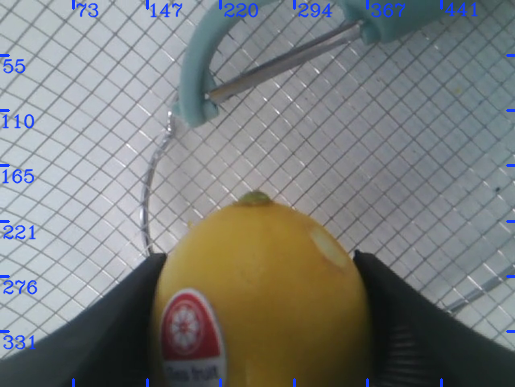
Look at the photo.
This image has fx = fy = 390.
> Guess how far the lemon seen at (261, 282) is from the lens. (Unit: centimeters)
8.9 cm
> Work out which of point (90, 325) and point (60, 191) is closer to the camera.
Point (90, 325)
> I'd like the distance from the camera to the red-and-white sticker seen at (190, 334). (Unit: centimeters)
8.8 cm
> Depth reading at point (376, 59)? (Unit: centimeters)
13.7 cm
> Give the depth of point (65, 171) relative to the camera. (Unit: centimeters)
16.2 cm
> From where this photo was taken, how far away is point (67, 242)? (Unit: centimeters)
16.9 cm
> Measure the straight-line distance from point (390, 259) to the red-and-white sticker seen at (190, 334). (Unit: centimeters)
8.6 cm
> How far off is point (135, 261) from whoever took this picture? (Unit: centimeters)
16.2 cm
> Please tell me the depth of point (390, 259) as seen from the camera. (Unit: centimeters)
14.6 cm
